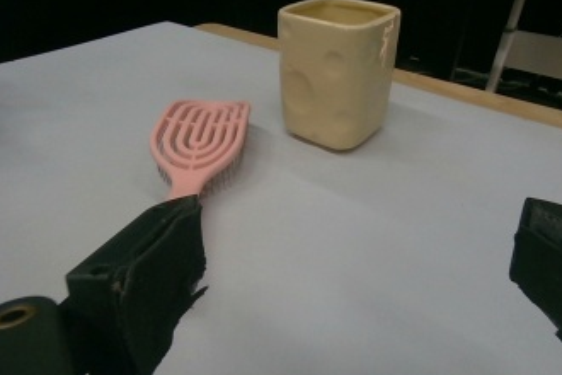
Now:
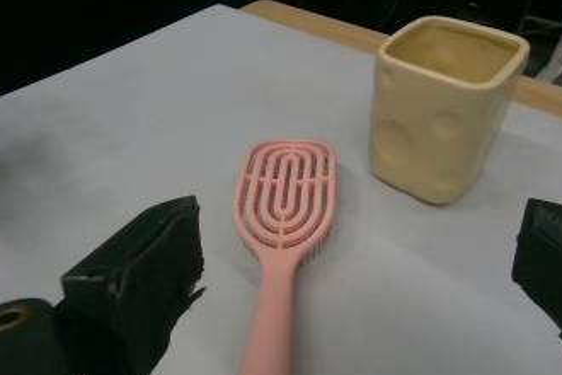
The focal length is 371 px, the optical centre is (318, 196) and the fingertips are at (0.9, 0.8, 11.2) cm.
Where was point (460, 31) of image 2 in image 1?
[351, 7]
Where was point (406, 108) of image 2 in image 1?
[302, 55]
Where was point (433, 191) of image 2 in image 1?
[334, 135]
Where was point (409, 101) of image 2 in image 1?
[304, 48]
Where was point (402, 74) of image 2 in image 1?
[296, 24]
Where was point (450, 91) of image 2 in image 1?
[331, 32]
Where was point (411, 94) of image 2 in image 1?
[305, 42]
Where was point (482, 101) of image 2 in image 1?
[358, 41]
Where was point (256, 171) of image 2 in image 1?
[176, 116]
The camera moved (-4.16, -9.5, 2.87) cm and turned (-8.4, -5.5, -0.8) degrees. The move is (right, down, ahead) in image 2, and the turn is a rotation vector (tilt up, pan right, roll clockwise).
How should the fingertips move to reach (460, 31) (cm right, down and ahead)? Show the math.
Match in image 1: (351, 7)
Lens distortion: small
Without the rotation = (351, 7) rotated by (8.4, 5.5, 0.8) degrees = (396, -70)
Disparity in y = -70 − 31 = -101 px
Pixels from centre = -70 − 196 = -266 px
Depth = (focal length × move down − pixels from centre × move ahead) / disparity = (371 × (-9.5) − (-266) × 2.87) / (-101) = (-3524.5 − (-763.42)) / (-101) = -2761.08 / (-101) = 27.3 cm
Right of the camera = (x − centre x) × depth / focal length = (460 − 318) × 27.3 / 371 = 10.4 cm
Down from the camera = (y − centre y) × depth / focal length = (31 − 196) × 27.3 / 371 = -12.1 cm
Offset = (right, down, depth) − fingertips = (10.4, -12.1, 27.3) − (0.9, 0.8, 11.2) = (9.5, -12.9, 16.1) cm
Between the fingers? no
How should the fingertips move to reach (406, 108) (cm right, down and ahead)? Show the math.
Match in image 1: (302, 55)
Lens distortion: small
Without the rotation = (302, 55) rotated by (8.4, 5.5, 0.8) degrees = (340, -12)
Disparity in y = -12 − 108 = -120 px
Pixels from centre = -12 − 196 = -208 px
Depth = (focal length × move down − pixels from centre × move ahead) / disparity = (371 × (-9.5) − (-208) × 2.87) / (-120) = (-3524.5 − (-596.96)) / (-120) = -2927.54 / (-120) = 24.4 cm
Right of the camera = (x − centre x) × depth / focal length = (406 − 318) × 24.4 / 371 = 5.8 cm
Down from the camera = (y − centre y) × depth / focal length = (108 − 196) × 24.4 / 371 = -5.8 cm
Offset = (right, down, depth) − fingertips = (5.8, -5.8, 24.4) − (0.9, 0.8, 11.2) = (4.9, -6.6, 13.2) cm
Between the fingers? no
